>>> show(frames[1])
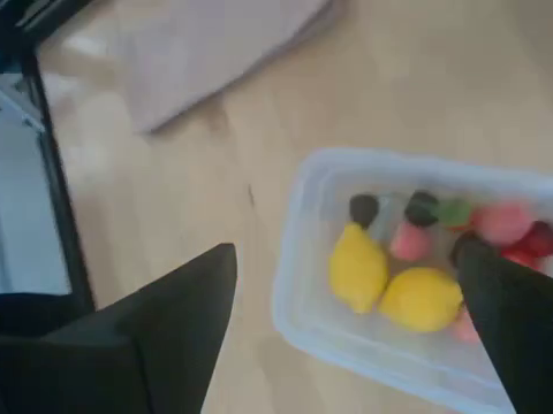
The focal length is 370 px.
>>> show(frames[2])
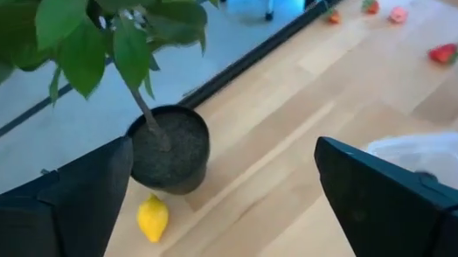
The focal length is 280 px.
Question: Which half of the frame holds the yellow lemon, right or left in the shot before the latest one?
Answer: right

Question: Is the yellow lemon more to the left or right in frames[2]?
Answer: left

